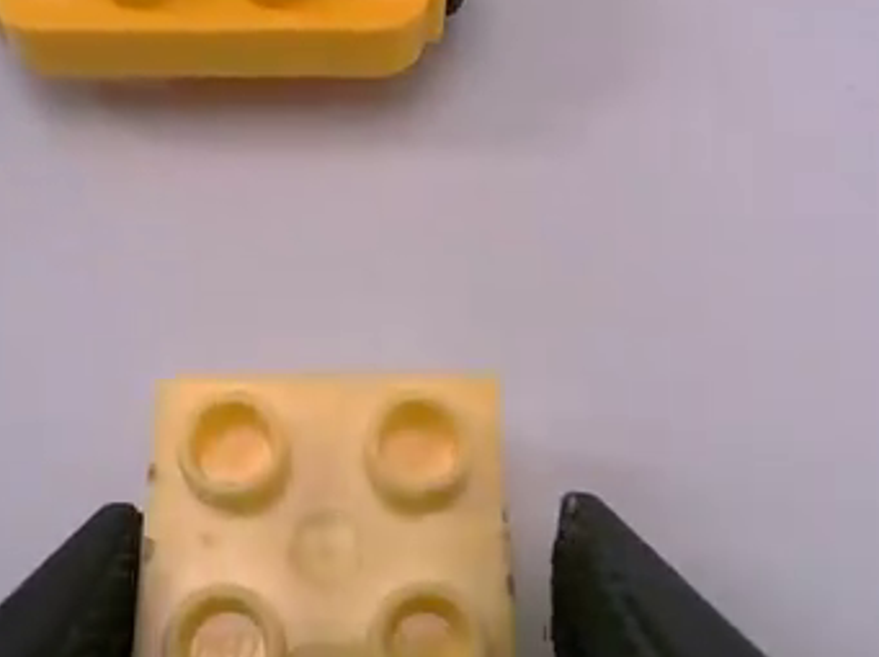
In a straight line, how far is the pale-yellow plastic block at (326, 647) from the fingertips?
1.3 centimetres
